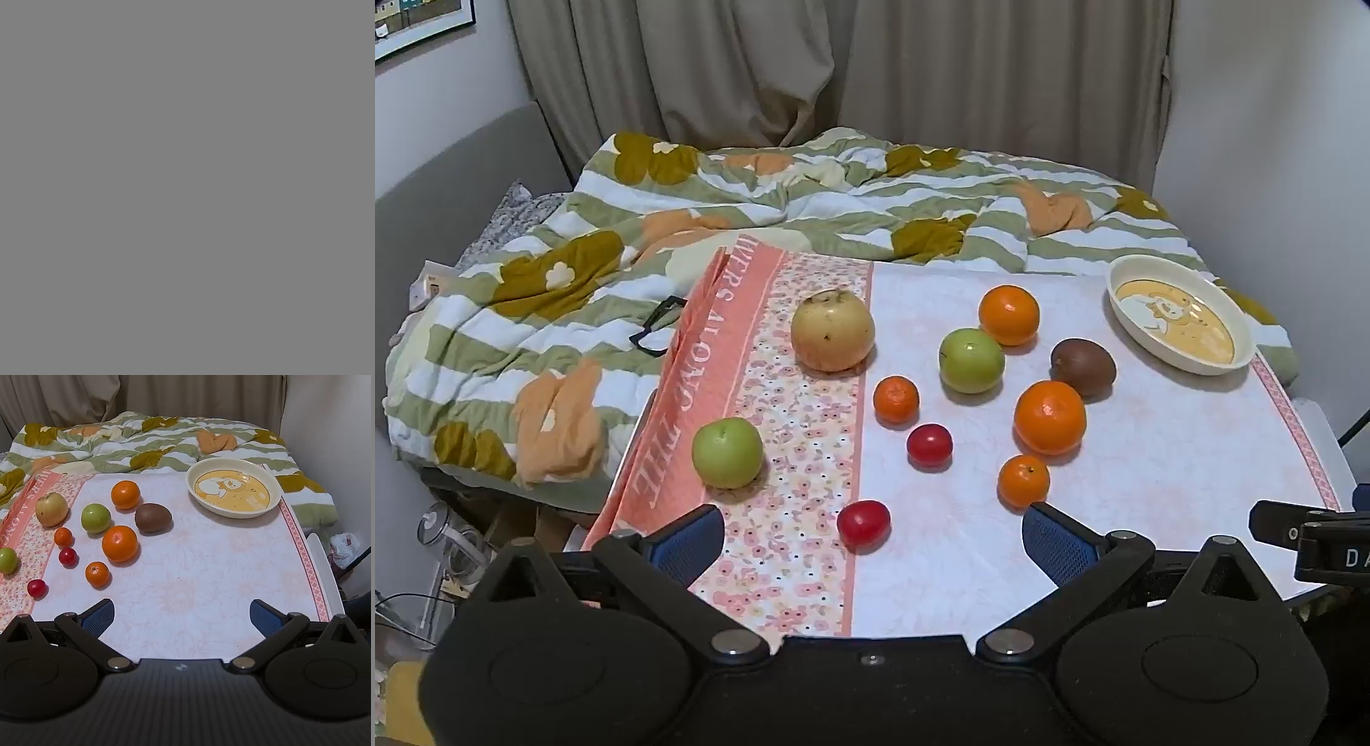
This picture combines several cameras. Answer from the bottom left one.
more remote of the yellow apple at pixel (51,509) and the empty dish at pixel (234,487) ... The empty dish.
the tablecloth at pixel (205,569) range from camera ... 326 millimeters.
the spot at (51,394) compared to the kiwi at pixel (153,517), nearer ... The kiwi at pixel (153,517).
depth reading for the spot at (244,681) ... 49 millimeters.
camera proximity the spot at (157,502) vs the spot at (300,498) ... The spot at (157,502).
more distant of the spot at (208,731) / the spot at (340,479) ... The spot at (340,479).
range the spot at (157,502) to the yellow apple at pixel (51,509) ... 216 millimeters.
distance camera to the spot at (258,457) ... 853 millimeters.
